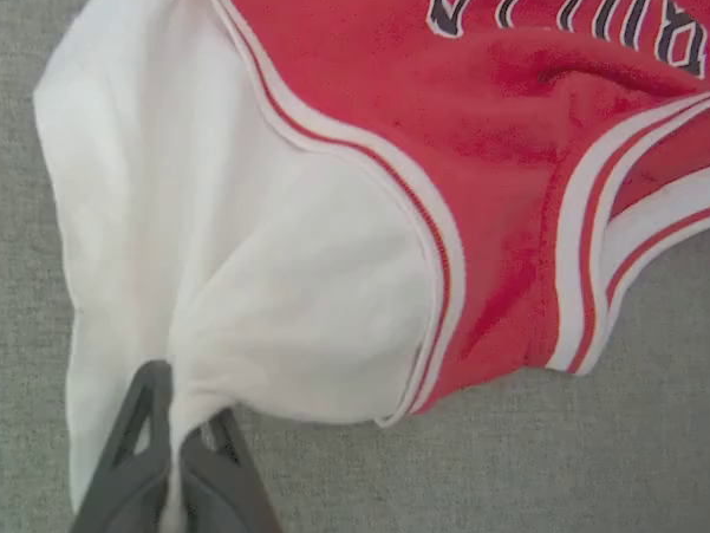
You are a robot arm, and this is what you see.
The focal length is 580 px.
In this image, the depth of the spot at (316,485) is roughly 17.0 cm.
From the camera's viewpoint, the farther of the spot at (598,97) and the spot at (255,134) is the spot at (598,97).
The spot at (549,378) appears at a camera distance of 22.1 cm.
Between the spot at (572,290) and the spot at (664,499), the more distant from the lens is the spot at (664,499).
